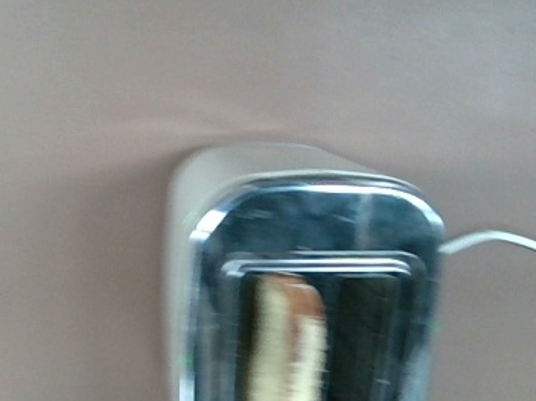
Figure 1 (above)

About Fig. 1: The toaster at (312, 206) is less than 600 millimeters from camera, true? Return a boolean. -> True
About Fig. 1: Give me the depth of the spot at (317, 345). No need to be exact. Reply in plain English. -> Relative to the camera, the spot at (317, 345) sits at a depth of 320 millimeters.
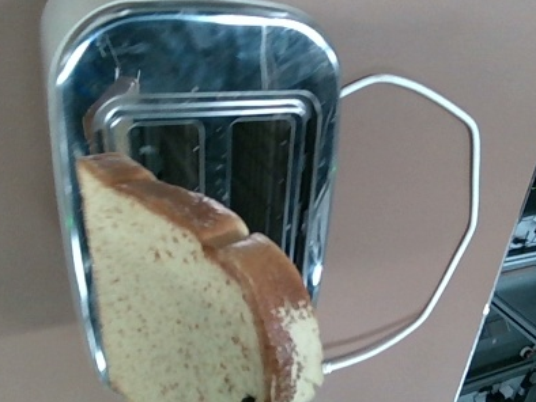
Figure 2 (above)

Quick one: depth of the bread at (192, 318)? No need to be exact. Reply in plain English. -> The camera sees the bread at (192, 318) at a depth of 167 millimeters.
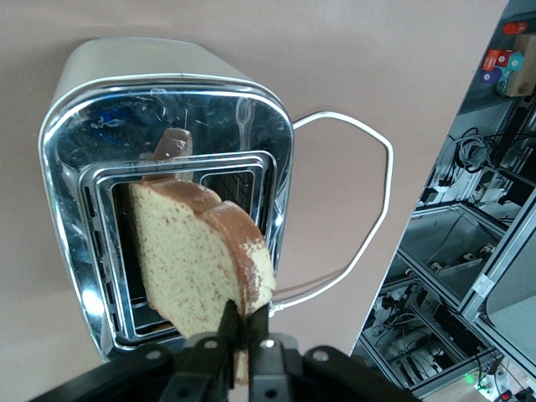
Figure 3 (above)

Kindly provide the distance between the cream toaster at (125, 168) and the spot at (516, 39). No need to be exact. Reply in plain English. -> The distance separating the cream toaster at (125, 168) and the spot at (516, 39) is roughly 1776 millimeters.
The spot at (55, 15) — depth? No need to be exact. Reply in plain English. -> By my estimate, the spot at (55, 15) is 268 millimeters from the camera.
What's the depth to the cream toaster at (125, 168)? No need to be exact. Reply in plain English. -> The distance from the camera to the cream toaster at (125, 168) comes out to 181 millimeters.
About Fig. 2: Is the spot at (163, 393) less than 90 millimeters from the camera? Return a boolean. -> False
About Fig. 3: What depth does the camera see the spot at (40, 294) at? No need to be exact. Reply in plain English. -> The distance from the camera to the spot at (40, 294) comes out to 400 millimeters.
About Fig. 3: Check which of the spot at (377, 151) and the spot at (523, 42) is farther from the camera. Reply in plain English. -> Between the spot at (377, 151) and the spot at (523, 42), the more distant from the lens is the spot at (523, 42).
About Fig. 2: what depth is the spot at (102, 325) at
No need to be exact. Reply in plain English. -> The image puts the spot at (102, 325) at a depth of 221 millimeters.
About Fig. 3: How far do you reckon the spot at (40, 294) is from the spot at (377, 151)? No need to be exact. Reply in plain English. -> A string stretched from the spot at (40, 294) to the spot at (377, 151) would measure 508 millimeters.
